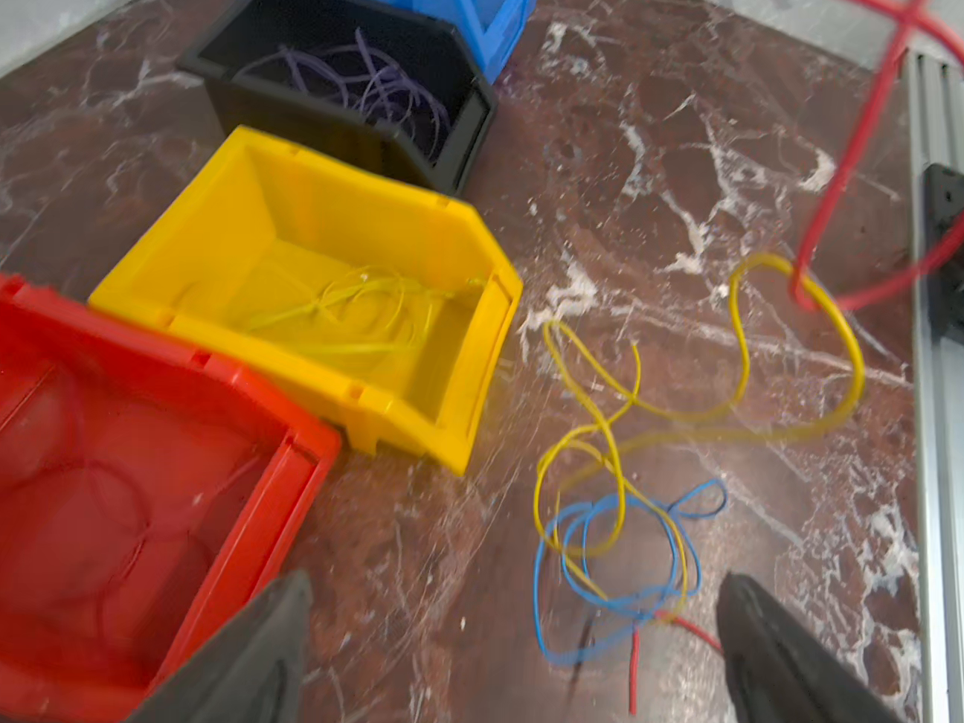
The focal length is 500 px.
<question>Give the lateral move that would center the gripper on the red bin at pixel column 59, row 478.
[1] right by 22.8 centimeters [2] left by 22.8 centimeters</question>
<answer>2</answer>
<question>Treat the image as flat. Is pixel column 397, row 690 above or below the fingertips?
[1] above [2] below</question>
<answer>2</answer>
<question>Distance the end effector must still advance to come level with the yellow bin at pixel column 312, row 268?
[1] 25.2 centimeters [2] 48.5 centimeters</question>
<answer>1</answer>
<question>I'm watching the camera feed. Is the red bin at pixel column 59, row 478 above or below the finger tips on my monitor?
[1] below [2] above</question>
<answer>2</answer>
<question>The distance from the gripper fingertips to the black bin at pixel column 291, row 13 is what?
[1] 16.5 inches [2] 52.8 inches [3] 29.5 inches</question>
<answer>1</answer>
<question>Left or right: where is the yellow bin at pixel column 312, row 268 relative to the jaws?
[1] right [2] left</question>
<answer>2</answer>
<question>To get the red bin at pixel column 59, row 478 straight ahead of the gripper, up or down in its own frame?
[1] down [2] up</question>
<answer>1</answer>
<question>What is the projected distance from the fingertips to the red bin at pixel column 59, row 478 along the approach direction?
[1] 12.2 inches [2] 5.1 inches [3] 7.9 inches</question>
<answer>2</answer>
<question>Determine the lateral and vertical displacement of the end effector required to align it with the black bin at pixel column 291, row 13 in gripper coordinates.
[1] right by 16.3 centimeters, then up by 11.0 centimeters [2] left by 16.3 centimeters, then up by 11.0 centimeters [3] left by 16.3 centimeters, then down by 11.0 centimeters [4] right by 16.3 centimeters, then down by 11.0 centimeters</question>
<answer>2</answer>
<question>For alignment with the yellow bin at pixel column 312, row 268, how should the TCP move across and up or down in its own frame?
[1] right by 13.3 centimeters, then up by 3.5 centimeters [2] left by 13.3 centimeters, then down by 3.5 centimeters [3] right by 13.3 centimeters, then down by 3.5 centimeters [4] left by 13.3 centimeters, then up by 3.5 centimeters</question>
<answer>2</answer>
